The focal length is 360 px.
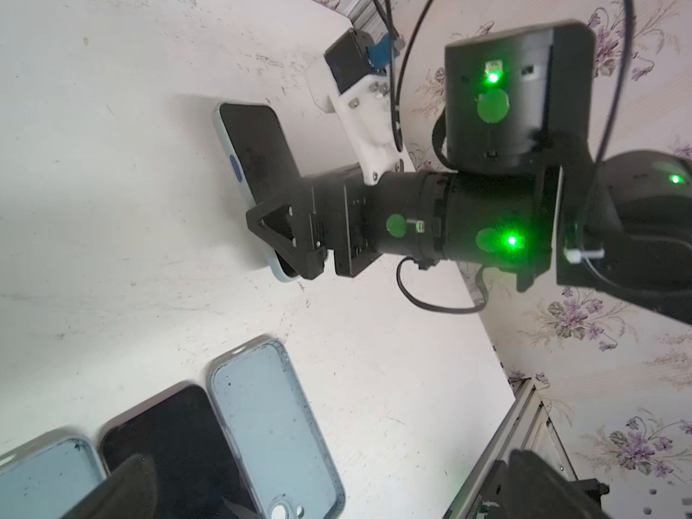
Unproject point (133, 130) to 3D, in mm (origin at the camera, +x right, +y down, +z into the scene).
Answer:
(-180, -101, 302)

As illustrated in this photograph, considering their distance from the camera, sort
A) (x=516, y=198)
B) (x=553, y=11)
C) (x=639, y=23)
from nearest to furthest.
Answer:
(x=516, y=198) → (x=639, y=23) → (x=553, y=11)

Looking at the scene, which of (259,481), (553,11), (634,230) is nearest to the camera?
(634,230)

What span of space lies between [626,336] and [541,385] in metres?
0.158

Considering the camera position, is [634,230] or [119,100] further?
[119,100]

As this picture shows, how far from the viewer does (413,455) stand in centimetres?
39.5

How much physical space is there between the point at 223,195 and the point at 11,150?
15.3cm

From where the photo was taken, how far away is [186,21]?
39.1 centimetres

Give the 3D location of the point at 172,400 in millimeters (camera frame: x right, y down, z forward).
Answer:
(-120, 91, 243)

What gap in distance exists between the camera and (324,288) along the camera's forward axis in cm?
39.2

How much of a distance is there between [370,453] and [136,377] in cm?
22.7

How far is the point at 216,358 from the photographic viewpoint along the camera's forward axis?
282 mm

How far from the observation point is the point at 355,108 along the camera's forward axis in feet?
0.818

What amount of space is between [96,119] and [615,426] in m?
0.814

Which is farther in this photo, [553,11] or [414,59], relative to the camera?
[414,59]

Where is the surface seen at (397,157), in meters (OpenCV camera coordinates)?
(0.038, -0.071, 0.275)

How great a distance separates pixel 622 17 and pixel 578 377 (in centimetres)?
51.8

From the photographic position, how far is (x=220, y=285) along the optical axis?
307mm

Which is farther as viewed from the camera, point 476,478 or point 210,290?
point 476,478

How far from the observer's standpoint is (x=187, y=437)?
24.2 centimetres

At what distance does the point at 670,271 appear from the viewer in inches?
6.77

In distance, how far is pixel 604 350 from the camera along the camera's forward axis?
1.989ft

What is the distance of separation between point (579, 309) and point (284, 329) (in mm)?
528
